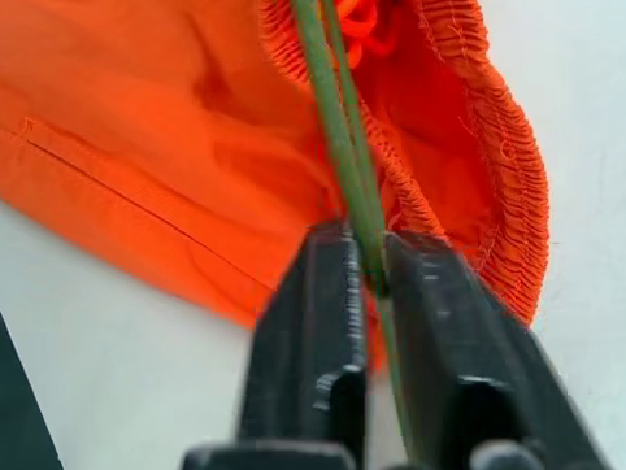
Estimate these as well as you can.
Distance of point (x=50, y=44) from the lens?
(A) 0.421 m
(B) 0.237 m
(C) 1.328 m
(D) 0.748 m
B
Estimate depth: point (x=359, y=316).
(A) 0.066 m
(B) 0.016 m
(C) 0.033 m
A
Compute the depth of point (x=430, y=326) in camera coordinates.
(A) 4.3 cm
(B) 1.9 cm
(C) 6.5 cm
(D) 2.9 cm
C
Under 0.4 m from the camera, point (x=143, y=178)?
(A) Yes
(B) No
A
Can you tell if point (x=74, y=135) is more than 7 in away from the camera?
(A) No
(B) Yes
B
